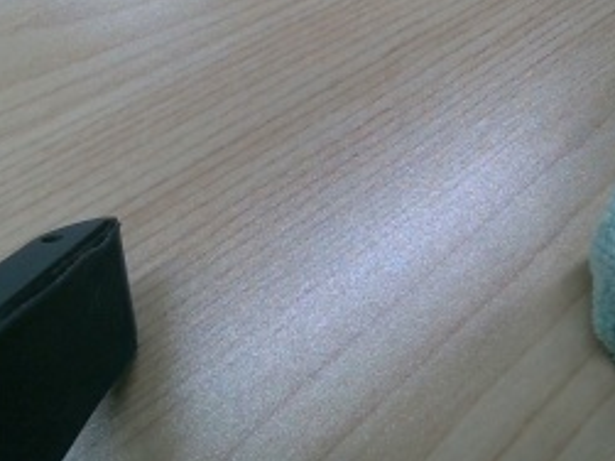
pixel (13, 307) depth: 0.07 meters
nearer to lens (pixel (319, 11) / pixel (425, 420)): pixel (425, 420)
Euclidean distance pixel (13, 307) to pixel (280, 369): 0.04 meters
